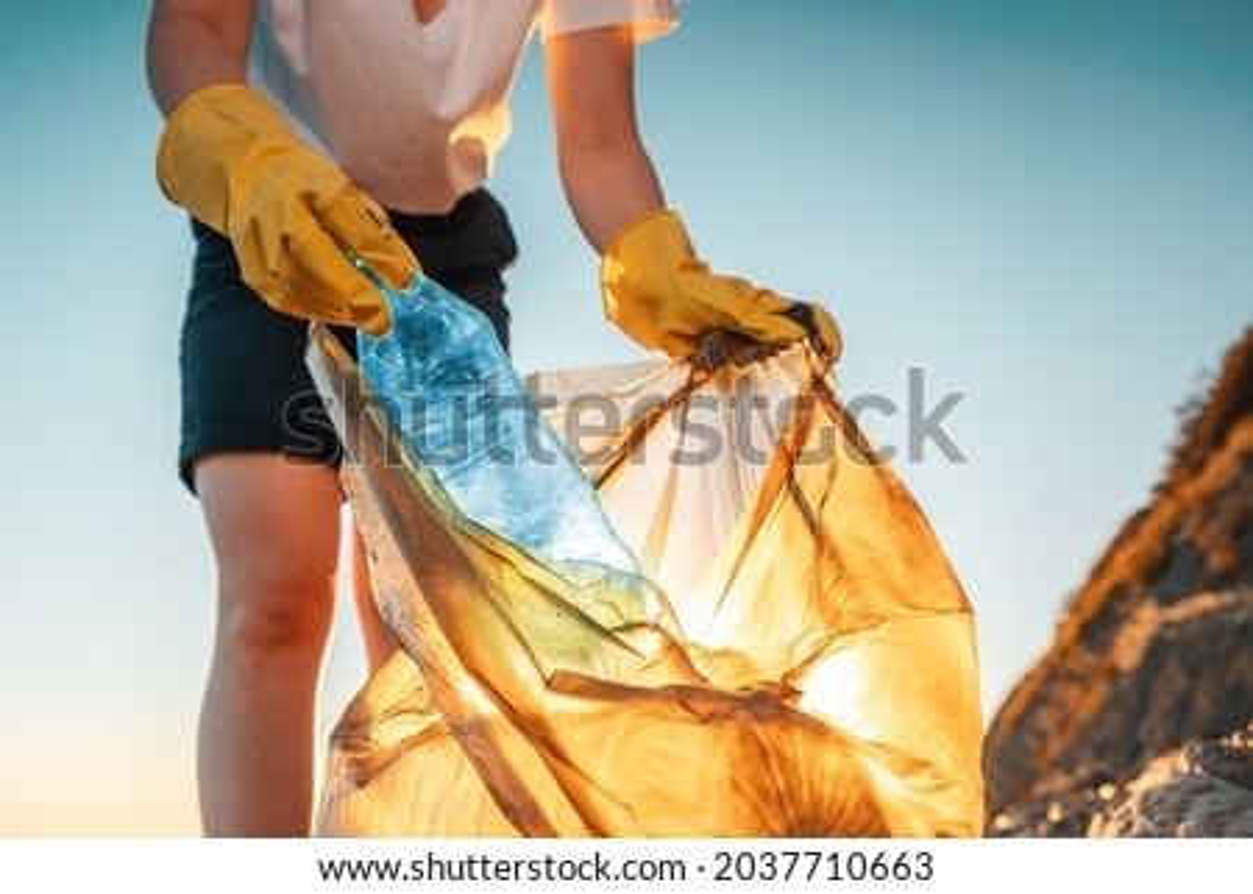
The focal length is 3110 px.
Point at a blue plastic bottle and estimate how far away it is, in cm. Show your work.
Location: (485, 430)
Opposite edges: (363, 265), (597, 575)
Span in pixels = sqrt((597 - 363)^2 + (575 - 265)^2) = 388 px
True span: about 31.9 cm
Depth = focal length * true span / span in pixels = 3110 * 31.9 / 388 = 255.7 cm
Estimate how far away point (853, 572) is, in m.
2.506
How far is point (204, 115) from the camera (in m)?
2.540
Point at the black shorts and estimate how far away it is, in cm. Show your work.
Location: (274, 343)
Opposite edges: (185, 405), (508, 224)
Span in pixels = sqrt((508 - 185)^2 + (405 - 224)^2) = 370 px
True span: about 30.7 cm
Depth = focal length * true span / span in pixels = 3110 * 30.7 / 370 = 258.0 cm
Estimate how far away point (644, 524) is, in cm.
268.6
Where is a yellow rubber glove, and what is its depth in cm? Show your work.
Location: (279, 207)
Opposite edges: (176, 110), (391, 324)
Span in pixels = sqrt((391 - 176)^2 + (324 - 110)^2) = 303 px
True span: about 24.1 cm
Depth = focal length * true span / span in pixels = 3110 * 24.1 / 303 = 247.4 cm
